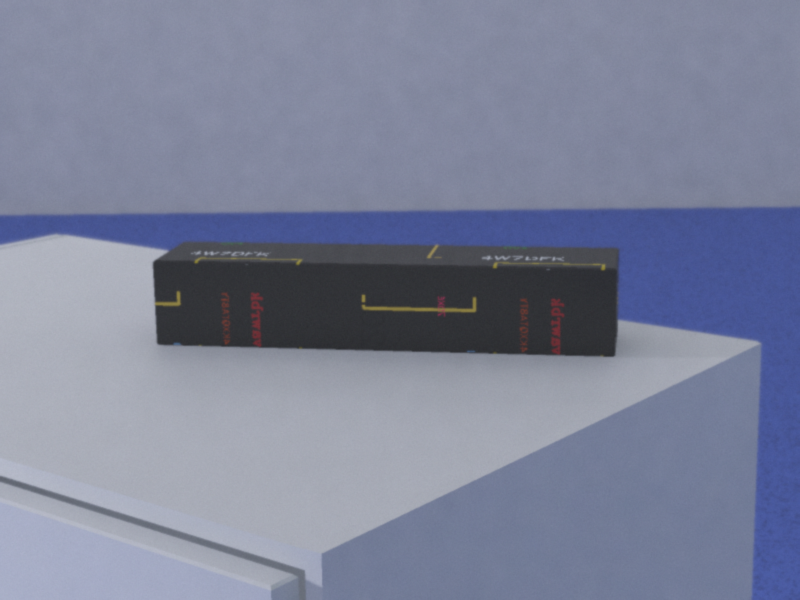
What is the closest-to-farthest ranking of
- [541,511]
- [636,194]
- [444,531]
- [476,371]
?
1. [444,531]
2. [541,511]
3. [476,371]
4. [636,194]

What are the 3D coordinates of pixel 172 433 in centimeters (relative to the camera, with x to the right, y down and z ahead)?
(-8.4, 4.9, 56.3)

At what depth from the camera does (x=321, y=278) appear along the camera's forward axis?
26.34 inches

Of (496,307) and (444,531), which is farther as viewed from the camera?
(496,307)

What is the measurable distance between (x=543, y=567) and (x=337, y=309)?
0.564 feet

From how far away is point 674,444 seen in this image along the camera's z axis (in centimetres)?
61.9

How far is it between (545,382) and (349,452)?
0.375 ft

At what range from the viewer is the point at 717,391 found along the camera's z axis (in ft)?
2.115

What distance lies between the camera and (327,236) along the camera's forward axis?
4.042 m

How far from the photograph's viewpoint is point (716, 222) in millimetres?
4149

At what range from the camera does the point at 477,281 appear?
0.658m

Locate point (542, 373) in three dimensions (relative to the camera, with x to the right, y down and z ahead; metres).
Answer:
(0.059, 0.031, 0.633)

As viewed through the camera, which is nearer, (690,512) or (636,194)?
(690,512)

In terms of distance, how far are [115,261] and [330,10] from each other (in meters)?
3.509

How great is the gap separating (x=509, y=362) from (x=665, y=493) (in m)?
0.086

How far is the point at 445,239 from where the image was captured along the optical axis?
13.035ft

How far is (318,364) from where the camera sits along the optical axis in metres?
0.653

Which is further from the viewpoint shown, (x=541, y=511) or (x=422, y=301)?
(x=422, y=301)

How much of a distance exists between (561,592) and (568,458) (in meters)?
0.051

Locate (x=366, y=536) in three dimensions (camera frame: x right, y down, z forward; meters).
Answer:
(-0.010, 0.072, 0.463)

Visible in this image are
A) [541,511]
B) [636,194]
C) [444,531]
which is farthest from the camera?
[636,194]

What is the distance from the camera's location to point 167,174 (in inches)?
173.90

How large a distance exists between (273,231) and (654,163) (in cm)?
111.4
